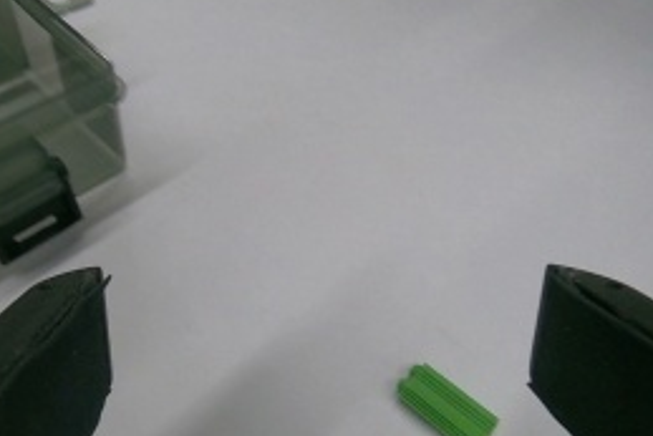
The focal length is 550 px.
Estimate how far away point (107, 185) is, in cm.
18.0
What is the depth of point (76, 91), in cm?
14.5
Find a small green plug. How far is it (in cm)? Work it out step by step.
Position in the image: (447, 409)
Edges: (431, 426), (459, 391)
Size in pixels = sqrt((459 - 431)**2 + (426 - 391)**2) = 45 px
Real size ~ 1.2 cm
Depth = focal length * real size / size in pixels = 550 * 1.2 / 45 = 14.7 cm
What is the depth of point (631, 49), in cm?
25.2
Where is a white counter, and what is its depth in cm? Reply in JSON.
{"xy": [437, 127], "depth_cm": 21.1}
